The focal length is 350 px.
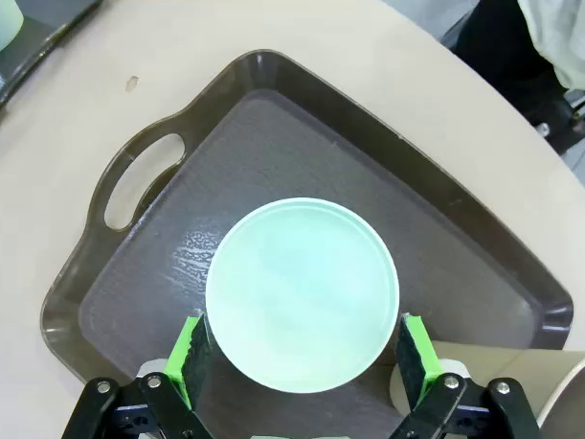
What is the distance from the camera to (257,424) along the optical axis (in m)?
0.22

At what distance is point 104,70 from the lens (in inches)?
10.31

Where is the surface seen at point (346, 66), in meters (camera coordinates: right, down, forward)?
(0.047, -0.136, 0.287)

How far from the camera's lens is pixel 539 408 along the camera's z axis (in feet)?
0.30

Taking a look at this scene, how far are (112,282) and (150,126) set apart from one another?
117 mm

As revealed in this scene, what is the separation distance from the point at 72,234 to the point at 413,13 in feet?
5.38

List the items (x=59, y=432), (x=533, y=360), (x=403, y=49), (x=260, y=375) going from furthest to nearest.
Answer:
(x=403, y=49) → (x=59, y=432) → (x=260, y=375) → (x=533, y=360)

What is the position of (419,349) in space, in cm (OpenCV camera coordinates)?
(4.3, 4.4, 10.8)

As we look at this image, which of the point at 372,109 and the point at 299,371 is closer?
the point at 299,371

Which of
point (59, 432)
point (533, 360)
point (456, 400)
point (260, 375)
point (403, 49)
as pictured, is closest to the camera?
point (456, 400)

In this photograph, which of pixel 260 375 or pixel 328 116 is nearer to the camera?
pixel 260 375

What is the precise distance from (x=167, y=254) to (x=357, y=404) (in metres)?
0.18

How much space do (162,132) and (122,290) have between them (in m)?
0.12

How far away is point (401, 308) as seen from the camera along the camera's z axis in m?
0.25

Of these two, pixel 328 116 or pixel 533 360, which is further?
pixel 328 116

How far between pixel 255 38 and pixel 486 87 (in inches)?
9.44

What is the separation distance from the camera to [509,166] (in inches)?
11.51

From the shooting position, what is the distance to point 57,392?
21.0cm

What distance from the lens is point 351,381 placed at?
9.32 inches

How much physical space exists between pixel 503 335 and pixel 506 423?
0.24m

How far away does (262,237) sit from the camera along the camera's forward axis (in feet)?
0.67

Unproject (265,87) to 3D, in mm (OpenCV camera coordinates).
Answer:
(-22, -107, 269)

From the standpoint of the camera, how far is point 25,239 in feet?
0.75
